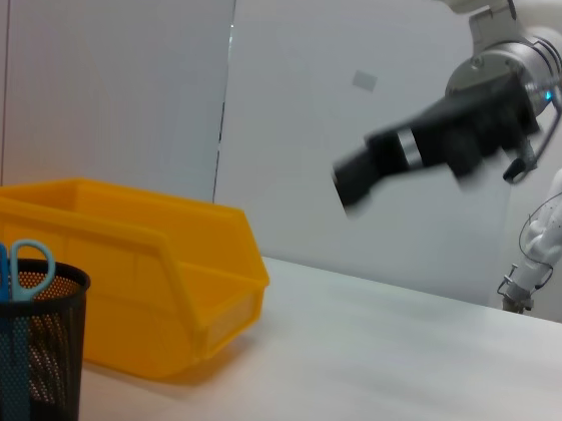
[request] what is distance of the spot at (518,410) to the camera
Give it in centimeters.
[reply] roughly 51 centimeters
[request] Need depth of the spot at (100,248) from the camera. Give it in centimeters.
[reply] roughly 45 centimeters
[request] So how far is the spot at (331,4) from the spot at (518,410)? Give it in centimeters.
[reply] roughly 54 centimeters
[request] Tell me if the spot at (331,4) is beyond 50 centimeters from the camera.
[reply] yes
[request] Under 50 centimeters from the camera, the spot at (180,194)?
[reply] no
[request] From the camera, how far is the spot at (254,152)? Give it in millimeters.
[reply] roughly 869 millimeters
